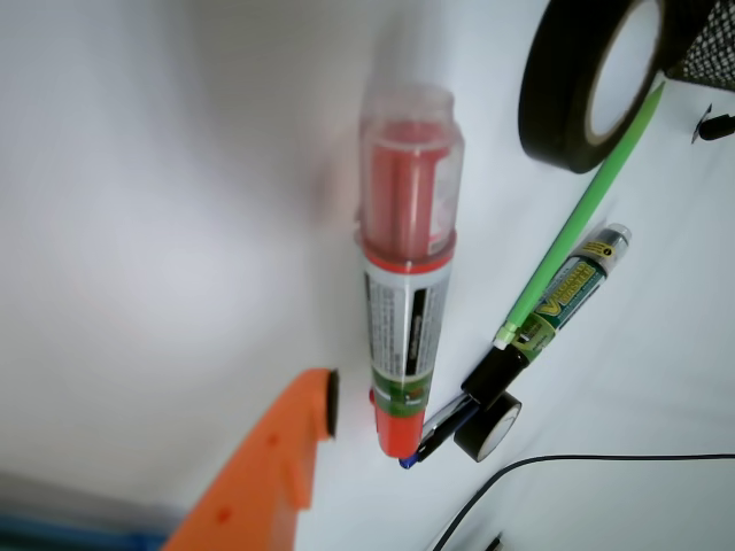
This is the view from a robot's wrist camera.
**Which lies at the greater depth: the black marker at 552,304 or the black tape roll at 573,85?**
the black marker

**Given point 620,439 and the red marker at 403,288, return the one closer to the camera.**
the red marker at 403,288

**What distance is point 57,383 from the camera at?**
roughly 6.6 cm

